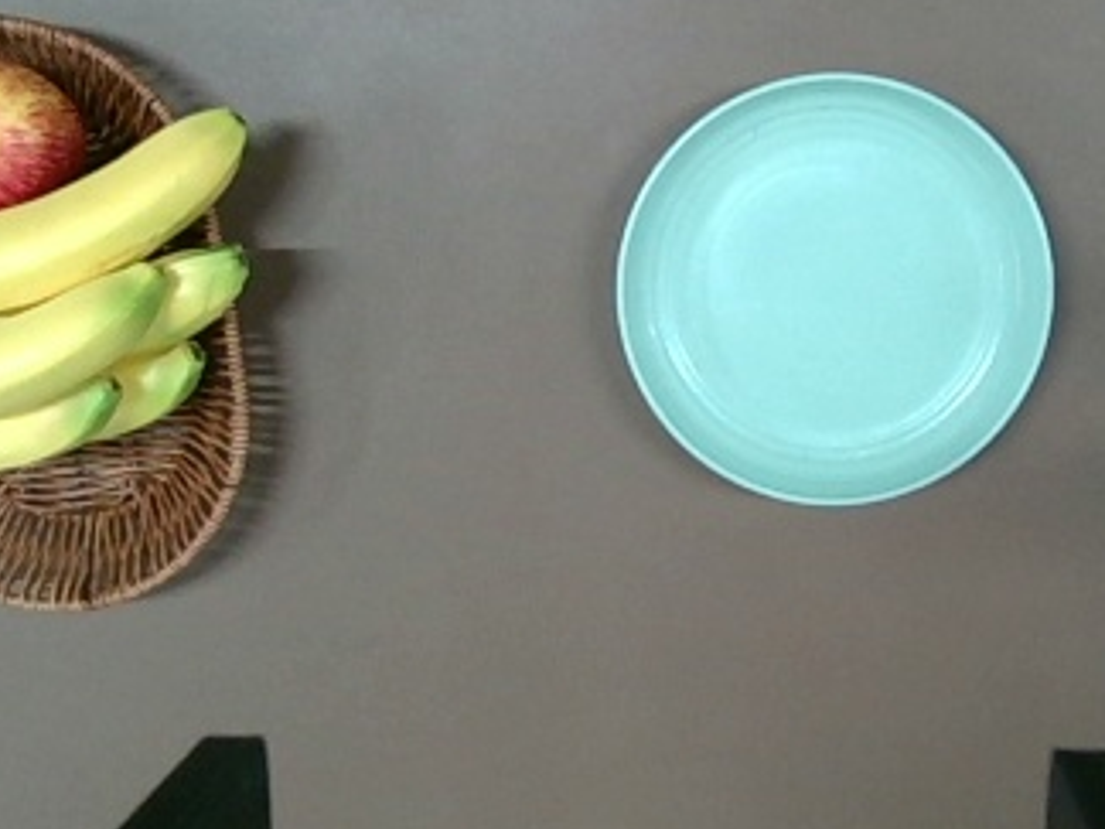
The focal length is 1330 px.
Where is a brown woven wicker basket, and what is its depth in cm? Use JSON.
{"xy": [86, 530], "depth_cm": 64.8}
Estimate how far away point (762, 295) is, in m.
0.627
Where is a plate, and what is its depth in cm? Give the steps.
Location: (837, 250)
Edge pixels: (619, 288), (1052, 288)
Apparent size = 1052 - 619 = 433 px
Physical size ≈ 19.9 cm
Distance from the camera = focal length * physical size / apparent size = 1330 * 19.9 / 433 = 61.1 cm
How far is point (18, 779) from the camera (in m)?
0.683
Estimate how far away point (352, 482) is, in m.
0.652
